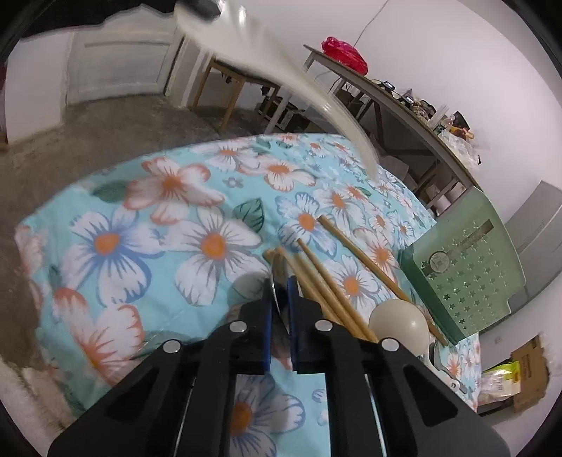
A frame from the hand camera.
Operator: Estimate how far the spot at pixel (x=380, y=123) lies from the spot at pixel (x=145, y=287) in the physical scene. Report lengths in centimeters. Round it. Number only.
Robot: 208
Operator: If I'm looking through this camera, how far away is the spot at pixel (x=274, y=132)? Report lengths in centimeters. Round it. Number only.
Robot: 162
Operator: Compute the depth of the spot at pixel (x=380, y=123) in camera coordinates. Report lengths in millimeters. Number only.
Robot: 1620
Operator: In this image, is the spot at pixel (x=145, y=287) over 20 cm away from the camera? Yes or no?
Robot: no
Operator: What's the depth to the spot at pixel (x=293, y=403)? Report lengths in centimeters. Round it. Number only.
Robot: 9
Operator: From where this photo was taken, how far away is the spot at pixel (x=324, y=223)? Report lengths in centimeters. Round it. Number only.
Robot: 20
